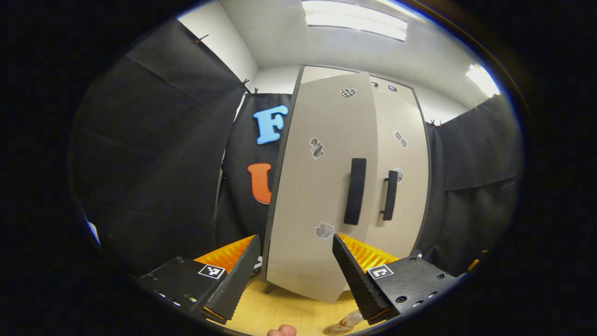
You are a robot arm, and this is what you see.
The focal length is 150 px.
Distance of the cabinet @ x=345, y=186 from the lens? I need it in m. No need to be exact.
0.32 metres.

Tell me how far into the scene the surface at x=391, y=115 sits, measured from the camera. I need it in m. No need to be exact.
0.35 metres.

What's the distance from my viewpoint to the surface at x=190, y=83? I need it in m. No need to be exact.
0.53 metres.

